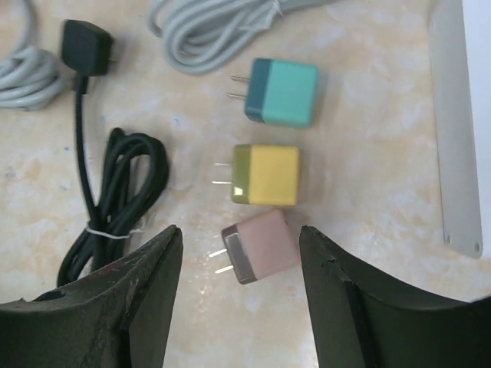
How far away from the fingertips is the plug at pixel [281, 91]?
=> 11.5 cm
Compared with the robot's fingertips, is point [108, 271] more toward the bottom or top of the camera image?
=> bottom
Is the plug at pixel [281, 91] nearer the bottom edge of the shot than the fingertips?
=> no
